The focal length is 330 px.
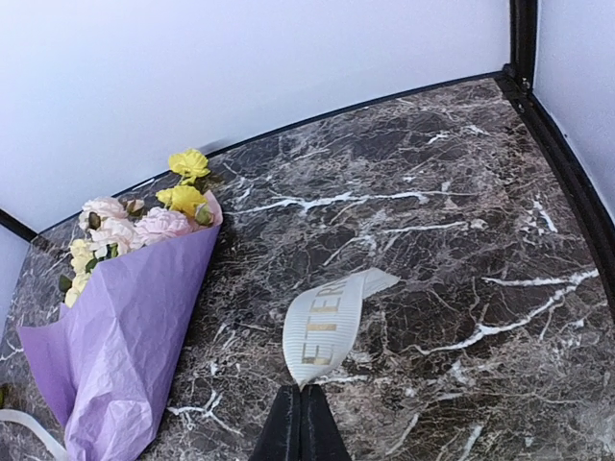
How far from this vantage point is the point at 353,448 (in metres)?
0.230

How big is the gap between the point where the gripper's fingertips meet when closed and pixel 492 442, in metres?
0.210

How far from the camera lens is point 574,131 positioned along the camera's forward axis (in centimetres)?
30.8

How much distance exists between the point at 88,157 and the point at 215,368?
478 mm

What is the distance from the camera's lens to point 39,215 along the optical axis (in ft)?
2.236

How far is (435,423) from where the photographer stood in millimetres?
216

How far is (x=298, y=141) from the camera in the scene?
1.452ft

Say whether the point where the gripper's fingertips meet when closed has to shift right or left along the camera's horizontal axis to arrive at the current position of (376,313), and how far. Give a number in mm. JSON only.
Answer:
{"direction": "right", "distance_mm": 69}

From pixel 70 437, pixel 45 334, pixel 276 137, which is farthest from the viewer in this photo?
pixel 276 137

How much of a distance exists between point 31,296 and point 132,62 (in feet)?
1.858

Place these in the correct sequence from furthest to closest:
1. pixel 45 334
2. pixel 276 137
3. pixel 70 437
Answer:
pixel 276 137 → pixel 45 334 → pixel 70 437

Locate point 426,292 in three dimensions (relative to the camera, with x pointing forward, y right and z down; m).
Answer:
(0.276, 0.113, 0.055)

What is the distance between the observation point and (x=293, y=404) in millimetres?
80

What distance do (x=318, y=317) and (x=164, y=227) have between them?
30.3 cm

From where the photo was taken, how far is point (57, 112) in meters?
0.438

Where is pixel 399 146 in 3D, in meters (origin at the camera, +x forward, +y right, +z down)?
(0.369, 0.119, -0.100)

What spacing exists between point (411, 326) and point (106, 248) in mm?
373

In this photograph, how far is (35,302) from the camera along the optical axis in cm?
54.7

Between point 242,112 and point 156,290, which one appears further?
point 242,112

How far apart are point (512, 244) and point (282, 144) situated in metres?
0.321

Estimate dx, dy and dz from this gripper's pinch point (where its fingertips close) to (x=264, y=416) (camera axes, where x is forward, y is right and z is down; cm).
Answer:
(17.9, -3.2, 12.0)

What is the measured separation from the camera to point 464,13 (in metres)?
0.328

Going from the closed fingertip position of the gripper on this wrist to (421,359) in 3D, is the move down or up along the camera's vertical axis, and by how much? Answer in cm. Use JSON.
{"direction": "down", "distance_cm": 5.5}

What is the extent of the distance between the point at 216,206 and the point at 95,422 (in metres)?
0.306

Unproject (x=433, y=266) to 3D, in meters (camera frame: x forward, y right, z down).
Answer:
(0.284, 0.124, 0.032)

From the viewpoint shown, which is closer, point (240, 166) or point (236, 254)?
point (236, 254)

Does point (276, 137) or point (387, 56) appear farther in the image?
point (276, 137)
